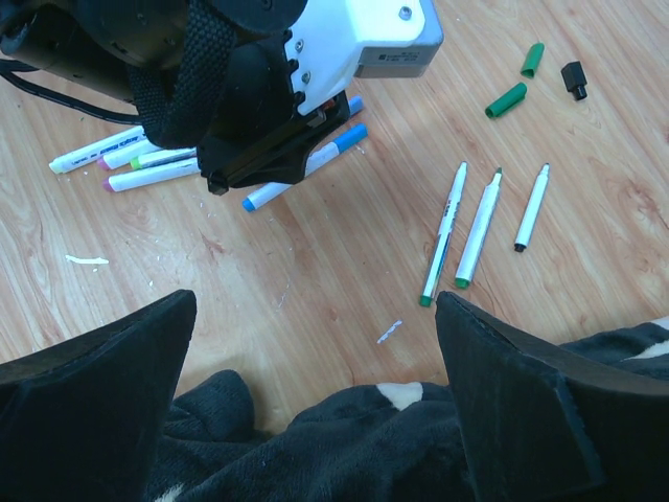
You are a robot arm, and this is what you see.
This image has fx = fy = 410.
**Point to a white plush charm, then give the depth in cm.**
white plush charm not found

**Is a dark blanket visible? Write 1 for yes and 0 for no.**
1

